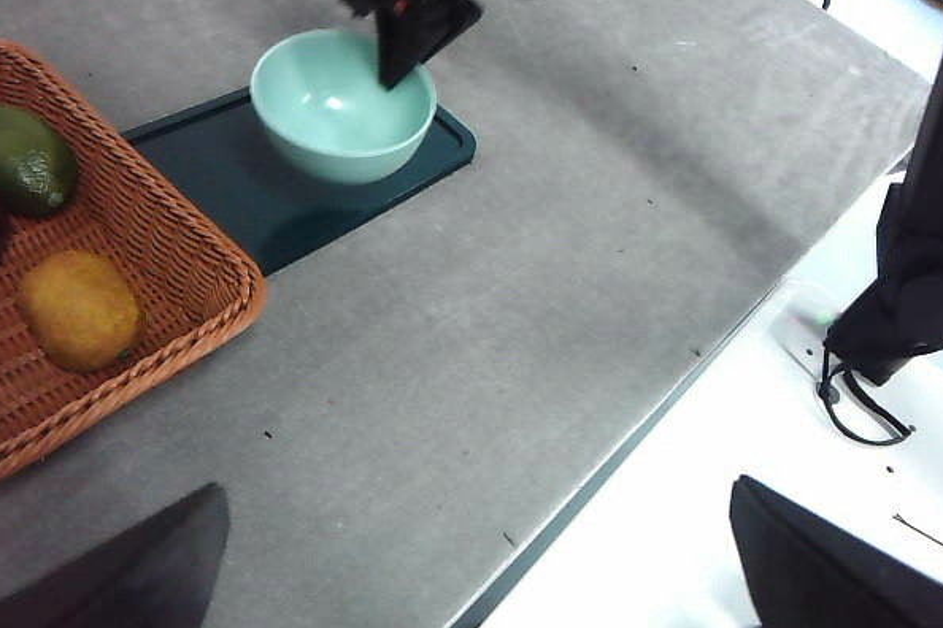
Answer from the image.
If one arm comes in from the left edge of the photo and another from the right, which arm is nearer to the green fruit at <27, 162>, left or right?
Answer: Left
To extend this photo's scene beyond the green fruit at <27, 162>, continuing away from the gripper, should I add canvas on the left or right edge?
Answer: Left
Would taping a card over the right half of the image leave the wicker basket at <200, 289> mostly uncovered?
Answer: Yes
